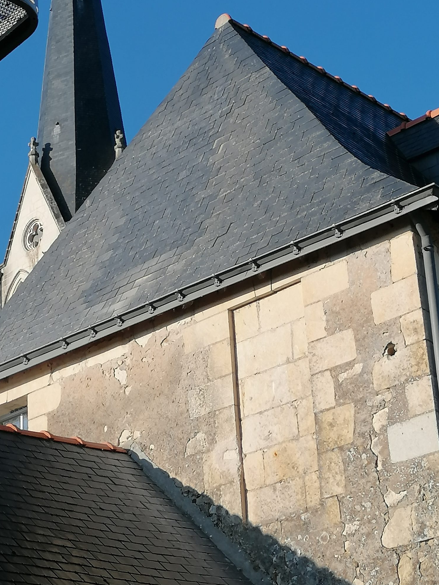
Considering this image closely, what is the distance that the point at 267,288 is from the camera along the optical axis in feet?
31.4

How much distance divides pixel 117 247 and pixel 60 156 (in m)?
17.7

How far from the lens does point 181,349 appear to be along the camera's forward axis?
10.0m

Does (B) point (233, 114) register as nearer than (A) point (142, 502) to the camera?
No

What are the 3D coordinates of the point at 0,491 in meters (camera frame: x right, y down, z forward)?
(-1.59, 1.45, 8.02)

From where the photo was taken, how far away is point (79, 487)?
8.75 metres

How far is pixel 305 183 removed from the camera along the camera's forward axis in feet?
32.6

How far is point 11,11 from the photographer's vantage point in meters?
5.89

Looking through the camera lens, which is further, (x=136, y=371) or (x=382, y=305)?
(x=136, y=371)

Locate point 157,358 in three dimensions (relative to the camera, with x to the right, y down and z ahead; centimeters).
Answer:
(-57, 61, 1018)

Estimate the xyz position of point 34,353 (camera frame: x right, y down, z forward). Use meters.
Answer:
(-1.80, 0.59, 10.74)

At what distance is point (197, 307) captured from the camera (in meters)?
10.0

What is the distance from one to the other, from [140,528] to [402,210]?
3.21 meters

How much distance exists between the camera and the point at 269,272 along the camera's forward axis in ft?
31.4

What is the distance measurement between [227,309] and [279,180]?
1.38 meters

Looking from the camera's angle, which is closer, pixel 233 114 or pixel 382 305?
pixel 382 305

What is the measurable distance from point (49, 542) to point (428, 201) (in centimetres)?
377

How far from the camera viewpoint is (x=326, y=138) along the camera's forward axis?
33.8 feet

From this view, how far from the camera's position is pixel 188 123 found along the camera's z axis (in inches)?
480

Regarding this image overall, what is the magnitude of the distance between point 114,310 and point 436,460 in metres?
3.67

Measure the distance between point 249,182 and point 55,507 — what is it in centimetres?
391
